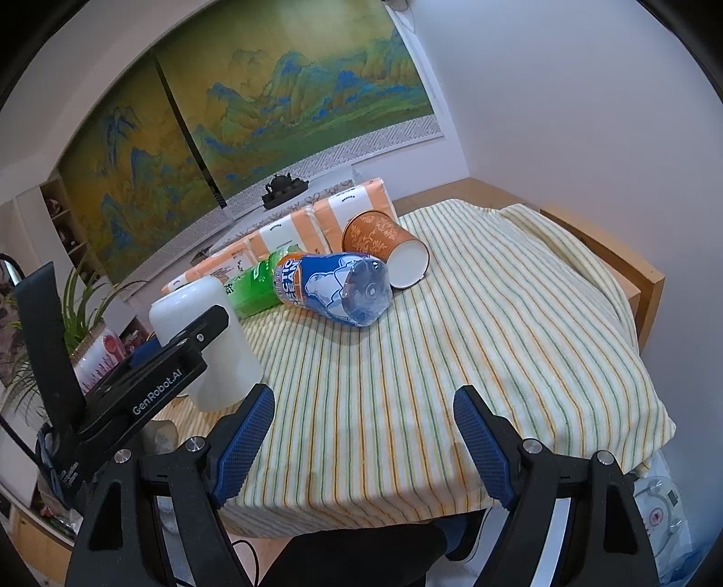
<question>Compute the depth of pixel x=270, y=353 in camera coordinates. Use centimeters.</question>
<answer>28.9</answer>
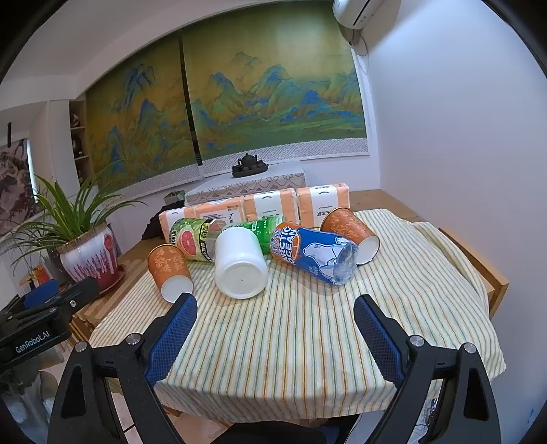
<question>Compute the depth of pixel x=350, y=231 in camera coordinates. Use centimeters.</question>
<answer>30.7</answer>
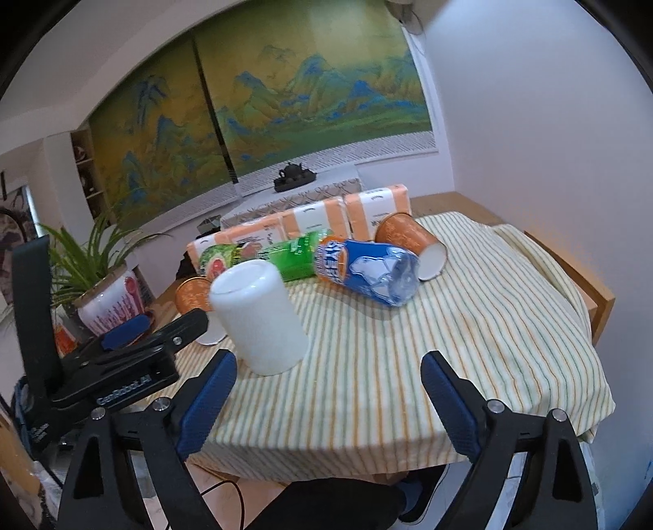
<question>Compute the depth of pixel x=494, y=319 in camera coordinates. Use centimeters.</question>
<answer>21.1</answer>
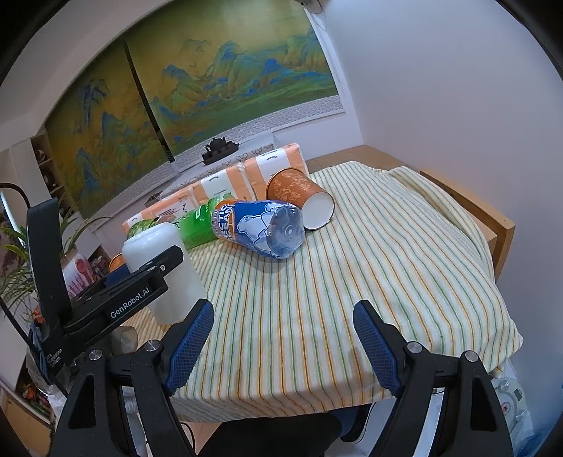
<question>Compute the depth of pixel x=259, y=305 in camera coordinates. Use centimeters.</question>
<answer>21.4</answer>
